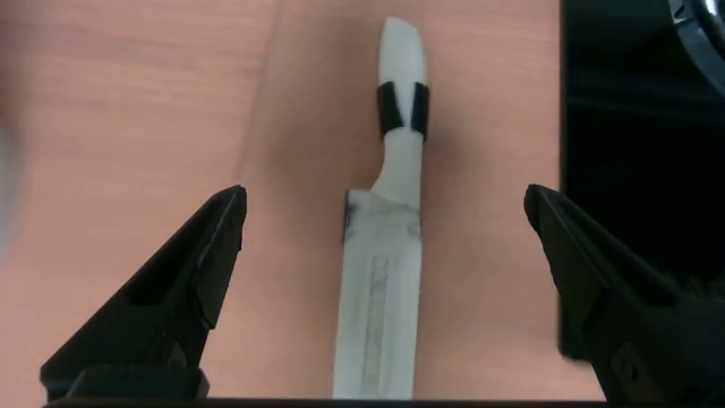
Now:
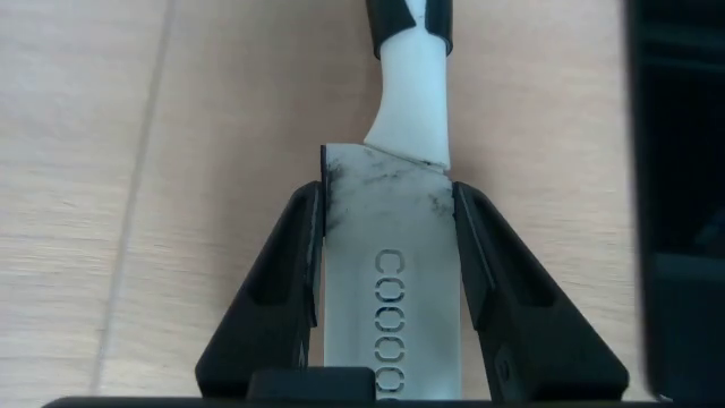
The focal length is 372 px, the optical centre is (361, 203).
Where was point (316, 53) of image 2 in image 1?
[349, 120]
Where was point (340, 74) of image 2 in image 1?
[365, 134]
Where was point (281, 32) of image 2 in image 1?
[326, 104]
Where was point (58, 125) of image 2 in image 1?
[179, 163]
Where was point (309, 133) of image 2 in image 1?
[342, 174]
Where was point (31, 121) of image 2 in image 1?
[162, 160]
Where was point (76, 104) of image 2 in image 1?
[190, 150]
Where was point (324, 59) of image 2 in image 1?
[354, 124]
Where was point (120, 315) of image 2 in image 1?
hidden
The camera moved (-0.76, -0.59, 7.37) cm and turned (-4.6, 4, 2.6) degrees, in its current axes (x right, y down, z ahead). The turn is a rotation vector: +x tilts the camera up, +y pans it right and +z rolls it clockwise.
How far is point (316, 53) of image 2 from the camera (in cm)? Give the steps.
In image 1: (349, 120)
Lens distortion: small
With the camera's turn undone = (349, 120) rotated by (4.6, -4, -2.6) degrees = (318, 89)
Shift in y = 89 − 53 = 36 px
Pixels from centre = 89 − 203 = -114 px
Depth = (focal length × move down − pixels from centre × move ahead) ÷ shift = (372 × (-0.59) − (-114) × 7.37) ÷ 36 = (-219.48 − (-840.18)) ÷ 36 = 620.7 ÷ 36 = 17.2 cm
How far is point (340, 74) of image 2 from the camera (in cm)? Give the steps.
In image 1: (365, 134)
Lens distortion: small
With the camera's turn undone = (365, 134) rotated by (4.6, -4, -2.6) degrees = (335, 103)
Shift in y = 103 − 74 = 29 px
Pixels from centre = 103 − 203 = -100 px
Depth = (focal length × move down − pixels from centre × move ahead) ÷ shift = (372 × (-0.59) − (-100) × 7.37) ÷ 29 = (-219.48 − (-737)) ÷ 29 = 517.52 ÷ 29 = 17.8 cm
